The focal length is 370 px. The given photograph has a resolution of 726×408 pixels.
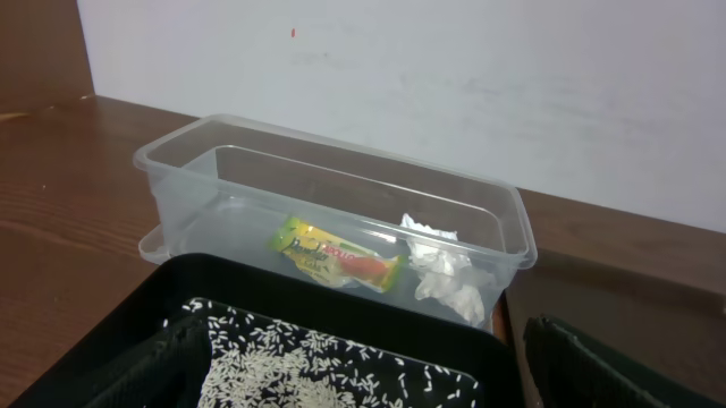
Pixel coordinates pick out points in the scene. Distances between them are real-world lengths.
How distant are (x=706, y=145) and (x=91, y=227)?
0.799 meters

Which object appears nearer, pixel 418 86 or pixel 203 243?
pixel 203 243

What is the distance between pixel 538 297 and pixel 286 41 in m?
0.488

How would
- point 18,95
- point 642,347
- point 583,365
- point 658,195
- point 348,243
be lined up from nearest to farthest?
point 583,365 → point 348,243 → point 642,347 → point 18,95 → point 658,195

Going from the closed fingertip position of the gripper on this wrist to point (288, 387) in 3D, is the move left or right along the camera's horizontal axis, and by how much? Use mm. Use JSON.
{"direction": "left", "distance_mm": 52}

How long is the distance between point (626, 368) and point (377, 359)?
0.238 meters

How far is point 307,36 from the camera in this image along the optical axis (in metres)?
0.548

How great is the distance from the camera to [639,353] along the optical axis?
33.6cm

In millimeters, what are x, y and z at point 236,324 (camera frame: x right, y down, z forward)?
(-101, 94, 287)

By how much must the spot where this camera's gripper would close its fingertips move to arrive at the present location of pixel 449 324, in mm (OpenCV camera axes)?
(63, 56, 178)

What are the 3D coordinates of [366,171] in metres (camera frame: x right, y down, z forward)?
(0.002, -0.034, 0.387)

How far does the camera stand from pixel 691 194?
0.575 metres

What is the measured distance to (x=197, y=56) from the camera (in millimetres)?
587

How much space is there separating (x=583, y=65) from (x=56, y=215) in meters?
0.664

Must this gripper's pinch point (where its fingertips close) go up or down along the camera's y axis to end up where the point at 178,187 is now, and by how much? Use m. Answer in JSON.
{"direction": "up", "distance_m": 0.047}

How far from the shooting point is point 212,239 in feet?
0.996

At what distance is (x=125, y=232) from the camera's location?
36.0 cm

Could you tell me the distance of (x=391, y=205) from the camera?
0.396m

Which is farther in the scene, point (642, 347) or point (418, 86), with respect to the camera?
point (418, 86)

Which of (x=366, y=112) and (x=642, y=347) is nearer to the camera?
(x=642, y=347)

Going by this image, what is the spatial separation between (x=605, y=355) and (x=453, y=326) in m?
0.213

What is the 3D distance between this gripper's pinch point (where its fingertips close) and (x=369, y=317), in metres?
0.200

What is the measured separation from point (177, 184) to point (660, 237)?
0.646 metres

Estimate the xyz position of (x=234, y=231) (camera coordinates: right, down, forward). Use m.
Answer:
(-0.104, 0.022, 0.291)

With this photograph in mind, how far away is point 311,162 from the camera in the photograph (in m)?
0.395

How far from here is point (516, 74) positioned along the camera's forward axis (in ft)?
1.739

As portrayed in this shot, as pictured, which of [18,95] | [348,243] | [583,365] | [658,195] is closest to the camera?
[583,365]
